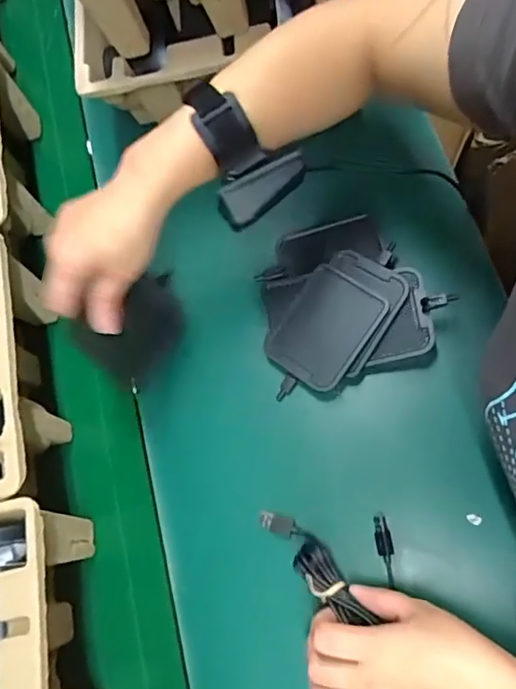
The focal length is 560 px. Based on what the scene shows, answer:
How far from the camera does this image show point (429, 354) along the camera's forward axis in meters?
0.463

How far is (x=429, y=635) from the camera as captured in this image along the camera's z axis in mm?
340

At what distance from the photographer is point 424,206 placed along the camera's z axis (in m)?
0.510

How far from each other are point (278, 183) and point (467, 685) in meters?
0.359

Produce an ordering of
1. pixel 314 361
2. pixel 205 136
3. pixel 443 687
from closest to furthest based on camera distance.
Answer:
1. pixel 443 687
2. pixel 205 136
3. pixel 314 361

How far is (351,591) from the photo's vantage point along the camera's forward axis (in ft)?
1.333

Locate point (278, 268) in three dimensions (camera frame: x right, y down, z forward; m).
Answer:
(0.022, -0.072, 0.527)

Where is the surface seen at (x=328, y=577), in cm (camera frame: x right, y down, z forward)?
(5.4, 17.5, 41.0)

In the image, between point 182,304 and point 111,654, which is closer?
point 111,654

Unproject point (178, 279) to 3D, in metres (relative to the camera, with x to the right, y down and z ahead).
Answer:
(-0.077, -0.065, 0.564)

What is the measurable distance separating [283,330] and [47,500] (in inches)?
10.48

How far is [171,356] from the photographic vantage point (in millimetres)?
579

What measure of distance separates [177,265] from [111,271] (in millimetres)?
144

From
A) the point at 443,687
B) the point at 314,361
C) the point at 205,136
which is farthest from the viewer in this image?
the point at 314,361

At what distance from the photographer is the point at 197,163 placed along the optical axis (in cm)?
39.4

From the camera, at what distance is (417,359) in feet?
1.525

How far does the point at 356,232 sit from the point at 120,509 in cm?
35.3

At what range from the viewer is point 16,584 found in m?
0.403

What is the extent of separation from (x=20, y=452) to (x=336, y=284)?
29.2 cm

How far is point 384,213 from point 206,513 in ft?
1.142

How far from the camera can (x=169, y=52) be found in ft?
1.649

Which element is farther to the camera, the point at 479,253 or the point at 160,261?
the point at 160,261

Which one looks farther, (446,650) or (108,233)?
(108,233)
